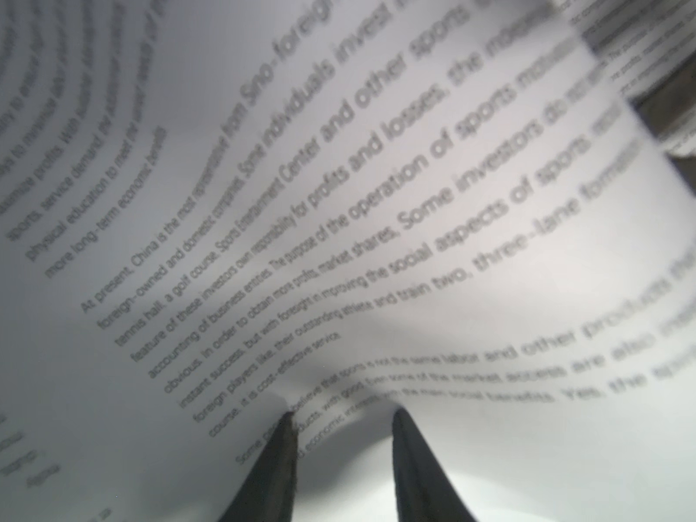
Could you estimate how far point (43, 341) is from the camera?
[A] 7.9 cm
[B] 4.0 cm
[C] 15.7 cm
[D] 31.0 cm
A
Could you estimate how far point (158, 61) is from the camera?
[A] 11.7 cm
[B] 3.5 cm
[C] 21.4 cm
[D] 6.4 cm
D
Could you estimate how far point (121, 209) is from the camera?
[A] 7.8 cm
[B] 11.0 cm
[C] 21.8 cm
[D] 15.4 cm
A
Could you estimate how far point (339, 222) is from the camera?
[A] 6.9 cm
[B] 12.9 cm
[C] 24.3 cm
A
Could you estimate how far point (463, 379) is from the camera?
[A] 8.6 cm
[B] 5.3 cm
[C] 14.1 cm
A
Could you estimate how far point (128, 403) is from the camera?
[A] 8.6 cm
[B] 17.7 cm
A
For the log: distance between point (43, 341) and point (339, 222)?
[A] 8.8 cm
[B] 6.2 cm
A
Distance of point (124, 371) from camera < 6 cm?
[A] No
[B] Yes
A
